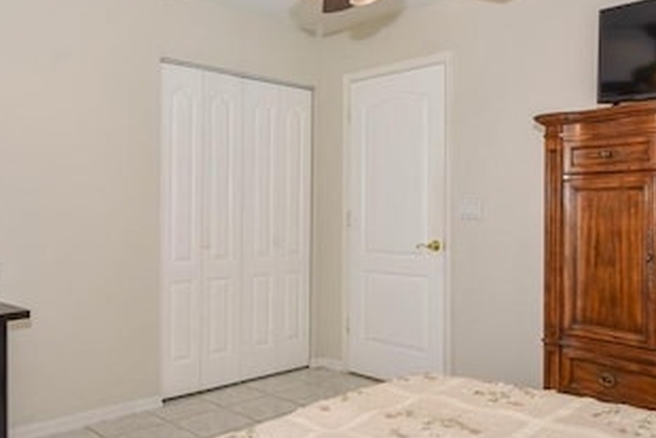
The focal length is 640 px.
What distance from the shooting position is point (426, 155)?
405 cm

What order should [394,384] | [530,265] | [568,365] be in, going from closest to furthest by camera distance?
[394,384] < [568,365] < [530,265]

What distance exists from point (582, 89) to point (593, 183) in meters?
0.76

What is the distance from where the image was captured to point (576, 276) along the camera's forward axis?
9.16 feet

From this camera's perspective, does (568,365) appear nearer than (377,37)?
Yes

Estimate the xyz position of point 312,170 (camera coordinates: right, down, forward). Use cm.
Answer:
(-11, -37, 475)

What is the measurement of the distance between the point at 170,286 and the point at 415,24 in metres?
2.26

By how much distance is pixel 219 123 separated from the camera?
417 centimetres

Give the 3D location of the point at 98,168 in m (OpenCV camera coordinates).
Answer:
(-1.26, -0.29, 3.60)

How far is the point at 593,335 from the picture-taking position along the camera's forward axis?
272 cm

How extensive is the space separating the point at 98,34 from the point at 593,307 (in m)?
2.91

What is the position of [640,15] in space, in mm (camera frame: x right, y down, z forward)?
(1439, -938, 2838)

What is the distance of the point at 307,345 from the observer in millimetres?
4776

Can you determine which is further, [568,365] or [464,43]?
[464,43]

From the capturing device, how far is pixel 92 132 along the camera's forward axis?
3568 mm

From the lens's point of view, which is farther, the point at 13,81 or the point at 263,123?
the point at 263,123

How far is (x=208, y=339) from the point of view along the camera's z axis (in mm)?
4189

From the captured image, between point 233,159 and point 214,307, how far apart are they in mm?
969

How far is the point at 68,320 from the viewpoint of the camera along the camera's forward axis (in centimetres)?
353

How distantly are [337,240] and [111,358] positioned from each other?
1.70 meters

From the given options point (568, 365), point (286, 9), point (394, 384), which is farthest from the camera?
point (286, 9)

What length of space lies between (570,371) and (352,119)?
2.35m

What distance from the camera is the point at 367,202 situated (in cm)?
442
